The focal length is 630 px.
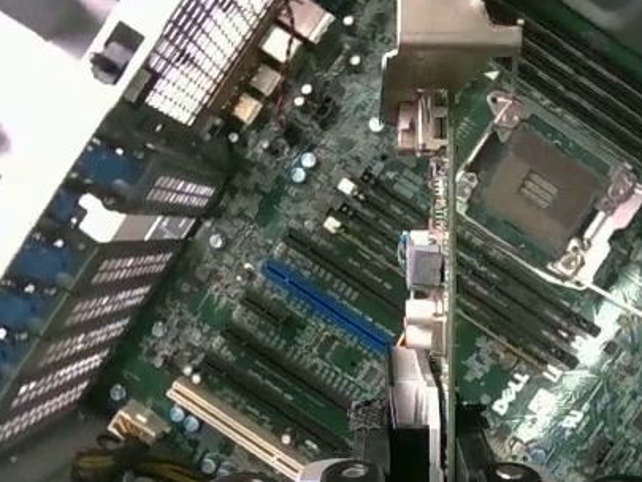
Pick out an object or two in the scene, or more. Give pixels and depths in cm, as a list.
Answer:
- motherboard (638, 394): 32.6 cm
- CPU socket (536, 187): 33.0 cm
- gpu (420, 268): 15.1 cm

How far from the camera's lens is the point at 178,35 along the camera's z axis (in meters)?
0.243

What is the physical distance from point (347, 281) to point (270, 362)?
6.0 centimetres

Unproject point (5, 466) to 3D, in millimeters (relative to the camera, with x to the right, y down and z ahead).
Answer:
(-135, 97, 280)

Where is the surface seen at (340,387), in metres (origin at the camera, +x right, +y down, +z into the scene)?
(0.011, 0.080, 0.343)

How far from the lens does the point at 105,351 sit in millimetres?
338

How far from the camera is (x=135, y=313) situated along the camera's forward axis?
1.136 feet

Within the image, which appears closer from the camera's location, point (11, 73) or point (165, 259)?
point (165, 259)

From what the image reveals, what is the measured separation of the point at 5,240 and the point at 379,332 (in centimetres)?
19.5

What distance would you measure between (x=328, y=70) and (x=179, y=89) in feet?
0.317

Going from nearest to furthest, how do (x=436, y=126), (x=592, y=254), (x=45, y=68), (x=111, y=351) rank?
(x=436, y=126), (x=592, y=254), (x=111, y=351), (x=45, y=68)

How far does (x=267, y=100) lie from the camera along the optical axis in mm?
334

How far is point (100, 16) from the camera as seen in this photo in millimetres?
371

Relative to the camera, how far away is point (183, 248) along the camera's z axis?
1.156 ft

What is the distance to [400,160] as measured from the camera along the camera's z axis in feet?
1.096

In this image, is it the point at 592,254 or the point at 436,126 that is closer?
the point at 436,126

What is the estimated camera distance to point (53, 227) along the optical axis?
24.2cm

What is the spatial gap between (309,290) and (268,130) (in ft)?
0.295
